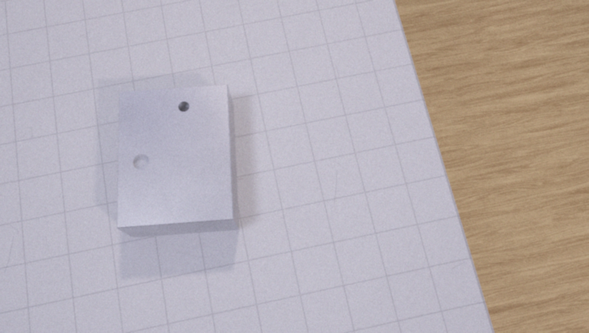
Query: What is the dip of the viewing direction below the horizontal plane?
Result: 74°
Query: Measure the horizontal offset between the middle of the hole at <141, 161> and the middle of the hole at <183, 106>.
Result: 3.8 centimeters
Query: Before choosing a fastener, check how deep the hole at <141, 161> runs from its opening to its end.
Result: 0.3 centimeters
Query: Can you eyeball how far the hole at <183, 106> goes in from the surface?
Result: 0.8 centimeters
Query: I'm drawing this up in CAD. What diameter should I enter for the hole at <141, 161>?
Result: 0.9 centimeters
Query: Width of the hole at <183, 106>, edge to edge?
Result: 0.6 centimeters
